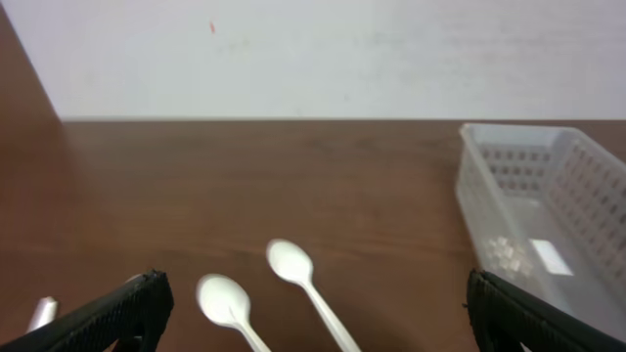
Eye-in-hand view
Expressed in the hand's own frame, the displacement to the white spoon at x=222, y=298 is 81 millimeters left, 147 millimeters down and 132 millimeters forward.
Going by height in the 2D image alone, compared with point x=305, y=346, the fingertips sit higher.
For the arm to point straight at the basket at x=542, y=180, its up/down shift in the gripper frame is 93 millimeters down.
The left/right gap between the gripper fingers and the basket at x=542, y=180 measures 263 millimeters right.
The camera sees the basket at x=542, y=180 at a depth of 366 millimeters.
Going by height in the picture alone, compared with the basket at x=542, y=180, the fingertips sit lower.
